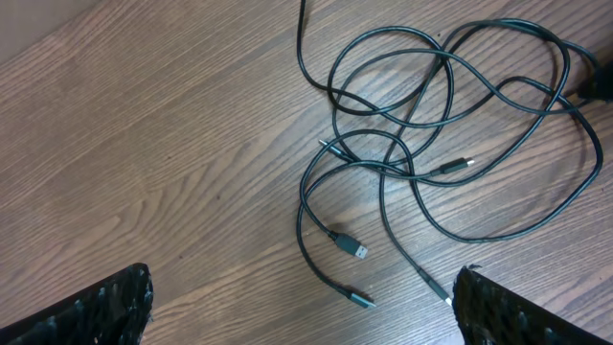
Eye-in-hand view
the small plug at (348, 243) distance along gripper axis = 0.189 meters.
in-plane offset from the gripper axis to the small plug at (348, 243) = Right 0.043 meters; down 0.138 meters.
